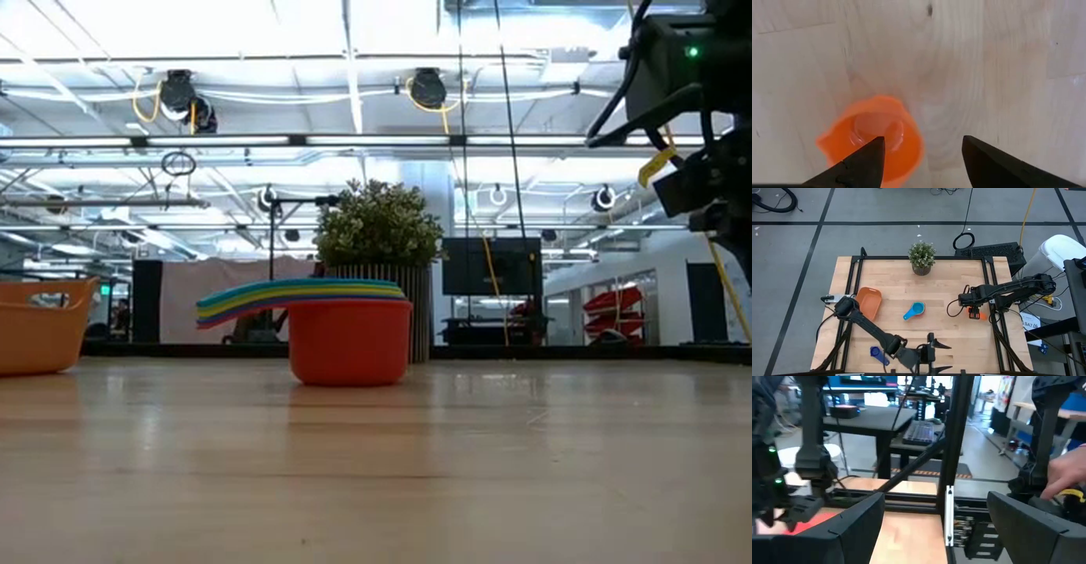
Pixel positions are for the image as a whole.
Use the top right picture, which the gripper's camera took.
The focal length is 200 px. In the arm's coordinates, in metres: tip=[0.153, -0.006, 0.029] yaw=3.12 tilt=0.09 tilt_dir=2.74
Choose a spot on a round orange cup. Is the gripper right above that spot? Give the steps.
Round orange cup: pixel (902, 159)
Spot straight below the gripper: (915, 113)
Gap right in the image ≈ -0.011 m
Gap up in the image ≈ -0.025 m
Image right, in the arm's axes = (cos(yaw), sin(yaw)) = (cos(3.12), sin(3.12)) = (-1.000, 0.022)
Image up, in the arm's axes = (-sin(yaw), cos(yaw)) = (-0.022, -1.000)
Move = gap right × image right + gap up × image up = -0.011 × (-1.000, 0.022) + (-0.025) × (-0.022, -1.000) = (0.012, 0.025) m
Target = tip + move = (0.153, -0.006) + (0.012, 0.025) = (0.165, 0.019) m
Length of the move = √(0.012² + 0.025²) = 0.028 m
Lined up (within 0.02 m)? 0.028 ≥ 0.02, so no
